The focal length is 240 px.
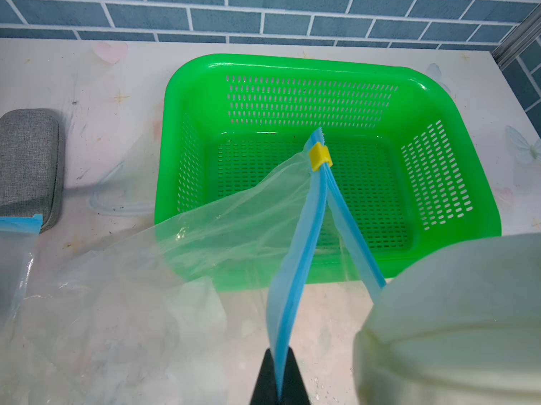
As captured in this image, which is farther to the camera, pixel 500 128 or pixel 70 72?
pixel 500 128

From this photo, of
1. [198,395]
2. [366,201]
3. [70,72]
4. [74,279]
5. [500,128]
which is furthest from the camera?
[500,128]

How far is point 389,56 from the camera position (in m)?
0.510

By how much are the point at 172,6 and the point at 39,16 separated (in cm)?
19.6

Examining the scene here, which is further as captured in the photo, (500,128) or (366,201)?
(500,128)

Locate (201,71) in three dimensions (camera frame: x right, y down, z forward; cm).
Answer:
(-7.9, -14.0, 28.7)

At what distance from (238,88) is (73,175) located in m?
0.241

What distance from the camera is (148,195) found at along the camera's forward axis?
33.0 centimetres

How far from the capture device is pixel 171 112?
0.265 metres

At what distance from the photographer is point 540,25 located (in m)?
0.487

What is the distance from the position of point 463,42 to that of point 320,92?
457 mm

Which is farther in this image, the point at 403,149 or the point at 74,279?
the point at 403,149

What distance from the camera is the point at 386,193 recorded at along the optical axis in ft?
1.185

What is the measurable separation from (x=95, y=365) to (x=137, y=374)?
1.76 inches

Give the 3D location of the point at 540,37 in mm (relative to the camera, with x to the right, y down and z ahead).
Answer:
(557, -319, 494)

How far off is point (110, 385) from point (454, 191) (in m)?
0.441

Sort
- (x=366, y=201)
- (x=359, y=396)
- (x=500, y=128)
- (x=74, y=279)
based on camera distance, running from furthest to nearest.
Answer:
(x=500, y=128) > (x=366, y=201) > (x=74, y=279) > (x=359, y=396)

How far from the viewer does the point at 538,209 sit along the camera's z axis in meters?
0.413

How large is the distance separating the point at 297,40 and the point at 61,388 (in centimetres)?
58.8

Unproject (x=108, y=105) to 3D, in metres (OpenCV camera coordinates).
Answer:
(-0.241, -0.135, 0.376)

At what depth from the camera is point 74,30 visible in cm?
41.2

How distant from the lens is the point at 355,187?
0.362m

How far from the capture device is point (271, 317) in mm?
98
